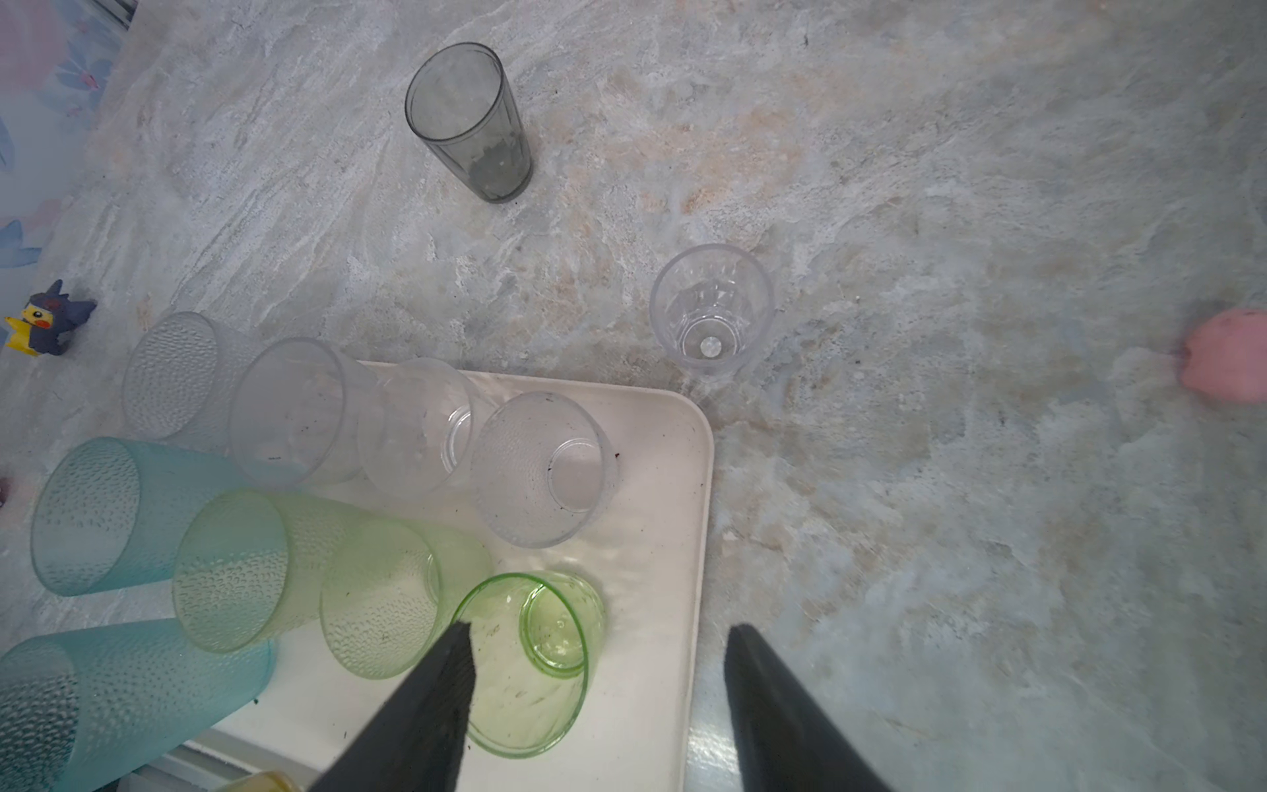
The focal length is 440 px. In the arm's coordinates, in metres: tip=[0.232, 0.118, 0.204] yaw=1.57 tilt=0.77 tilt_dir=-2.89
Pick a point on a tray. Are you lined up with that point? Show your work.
Tray: pixel (640, 551)
Going straight down, the gripper lands at: (669, 568)
Error right in the image ~ -0.018 m
Error up in the image ~ 0.010 m
Image right, in the arm's axes = (cos(yaw), sin(yaw)) = (cos(1.57), sin(1.57)) = (0.001, 1.000)
Image up, in the arm's axes = (-sin(yaw), cos(yaw)) = (-1.000, 0.001)
Move = error right * image right + error up * image up = -0.018 * (0.001, 1.000) + 0.010 * (-1.000, 0.001) = (-0.010, -0.018) m
Target = tip + move = (0.232, 0.118) + (-0.010, -0.018) = (0.222, 0.100) m
Distance to move = sqrt((-0.010)**2 + (-0.018)**2) = 0.021 m
Lined up (within 0.02 m)? 0.021 >= 0.02, so no
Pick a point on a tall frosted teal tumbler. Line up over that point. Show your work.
Tall frosted teal tumbler: pixel (125, 493)
Going straight down, the gripper lands at: (669, 568)
Error right in the image ~ -0.279 m
Error up in the image ~ 0.041 m
Image right, in the arm's axes = (cos(yaw), sin(yaw)) = (cos(1.57), sin(1.57)) = (0.001, 1.000)
Image up, in the arm's axes = (-sin(yaw), cos(yaw)) = (-1.000, 0.001)
Move = error right * image right + error up * image up = -0.279 * (0.001, 1.000) + 0.041 * (-1.000, 0.001) = (-0.041, -0.279) m
Target = tip + move = (0.232, 0.118) + (-0.041, -0.279) = (0.191, -0.161) m
Distance to move = sqrt((-0.041)**2 + (-0.279)**2) = 0.282 m
Lined up already (within 0.02 m)? 0.282 >= 0.02, so no
